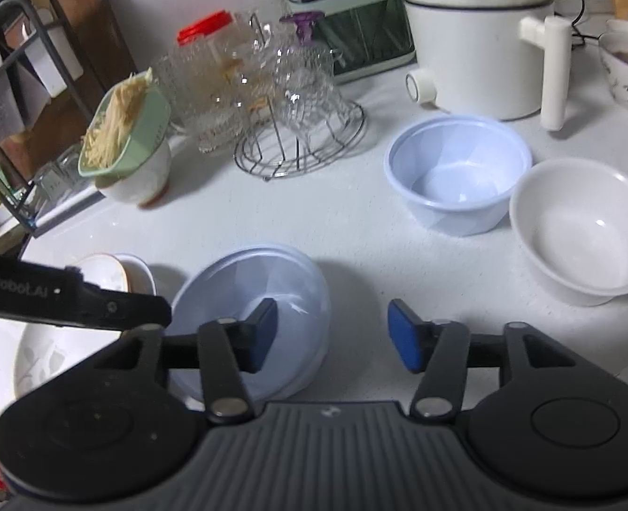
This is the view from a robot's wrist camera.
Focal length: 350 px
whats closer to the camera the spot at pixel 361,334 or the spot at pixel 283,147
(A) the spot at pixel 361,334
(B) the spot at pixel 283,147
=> A
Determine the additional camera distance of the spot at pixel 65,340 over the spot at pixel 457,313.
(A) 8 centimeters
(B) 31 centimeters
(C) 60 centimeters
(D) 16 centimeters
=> A
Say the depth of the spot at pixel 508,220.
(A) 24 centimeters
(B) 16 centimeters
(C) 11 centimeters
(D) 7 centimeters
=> A
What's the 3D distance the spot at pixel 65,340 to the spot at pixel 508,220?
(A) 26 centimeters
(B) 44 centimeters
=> B
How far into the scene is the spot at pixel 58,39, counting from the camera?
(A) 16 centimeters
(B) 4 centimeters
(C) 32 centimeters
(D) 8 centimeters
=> C
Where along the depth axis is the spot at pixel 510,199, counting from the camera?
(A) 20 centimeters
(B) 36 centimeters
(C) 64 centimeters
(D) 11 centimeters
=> A
